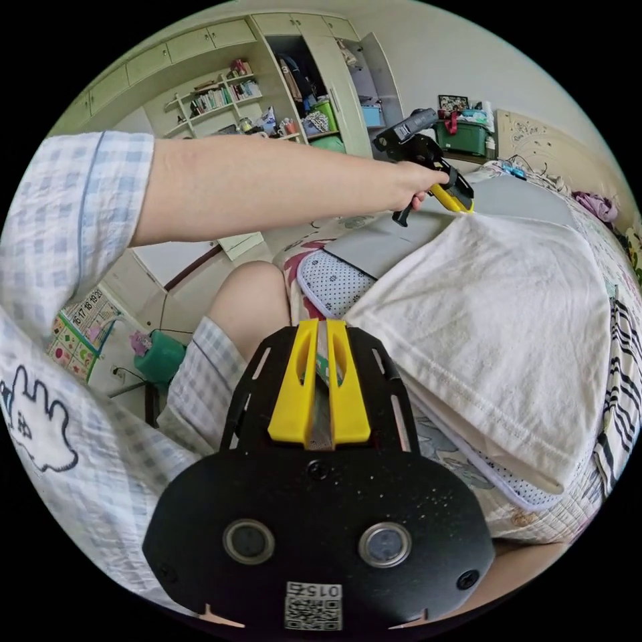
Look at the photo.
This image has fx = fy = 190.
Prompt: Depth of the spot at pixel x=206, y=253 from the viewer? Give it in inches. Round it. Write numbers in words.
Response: eighty-five inches

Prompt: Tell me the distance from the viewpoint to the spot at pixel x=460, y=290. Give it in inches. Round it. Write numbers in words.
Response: six inches

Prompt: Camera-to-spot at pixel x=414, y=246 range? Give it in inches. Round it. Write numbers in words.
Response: nine inches

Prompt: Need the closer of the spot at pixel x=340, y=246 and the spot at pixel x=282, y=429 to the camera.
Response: the spot at pixel x=282, y=429

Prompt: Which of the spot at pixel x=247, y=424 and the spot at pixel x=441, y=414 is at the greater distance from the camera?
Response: the spot at pixel x=441, y=414

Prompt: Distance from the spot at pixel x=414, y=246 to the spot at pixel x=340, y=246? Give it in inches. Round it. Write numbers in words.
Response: four inches

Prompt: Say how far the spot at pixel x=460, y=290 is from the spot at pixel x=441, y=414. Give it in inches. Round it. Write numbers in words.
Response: five inches

